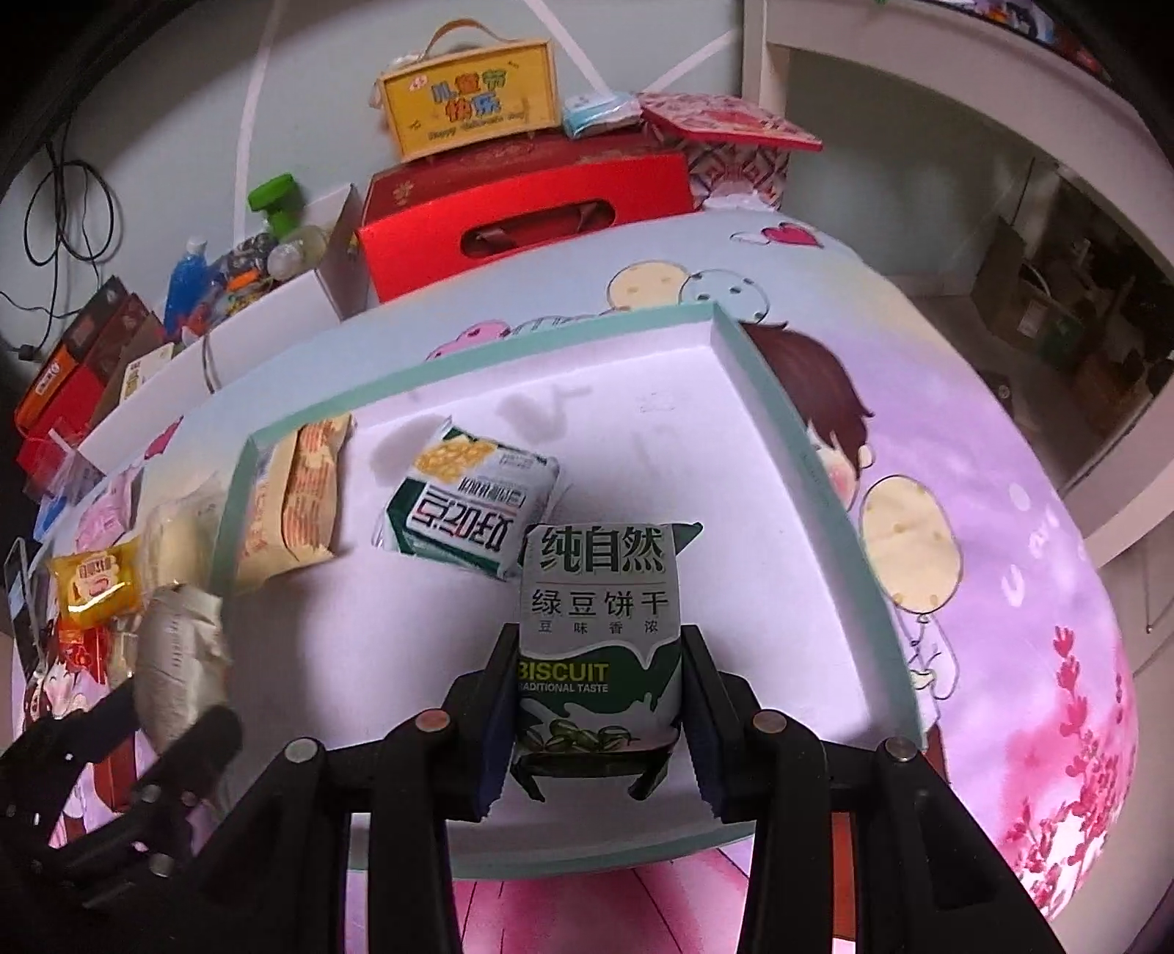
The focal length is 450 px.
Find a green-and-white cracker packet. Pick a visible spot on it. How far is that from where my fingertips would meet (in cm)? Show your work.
Where the fingertips would meet: pixel (598, 642), depth ≈ 12.9 cm
Green-and-white cracker packet: pixel (601, 597), depth ≈ 11.1 cm
Forward = object depth - fingertip depth = 11.1 - 12.9 = -1.8 cm
Right of the fingertips ≈ 0.1 cm
Down from the fingertips ≈ -1.7 cm
Distance = √(forward² + right² + down²) = √((-1.8)² + 0.1² + (-1.7)²) = 2.5 cm
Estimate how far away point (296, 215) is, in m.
0.423
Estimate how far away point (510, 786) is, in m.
0.144
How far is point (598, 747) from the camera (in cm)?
9.5
